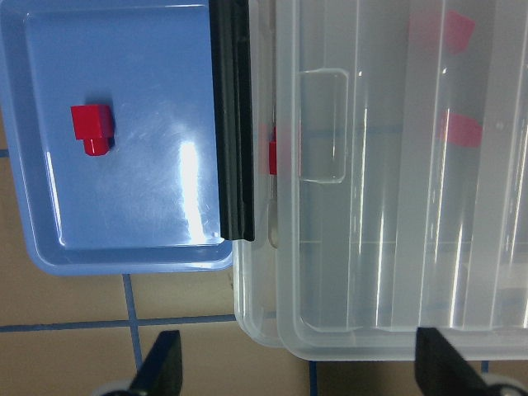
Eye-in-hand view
- TCP to the red block at (92, 119) along tool axis: 11.1 inches
- the red block at (92, 119) left-right relation to gripper: left
- Image-frame vertical shift to point the jaws at the red block at (92, 119): up
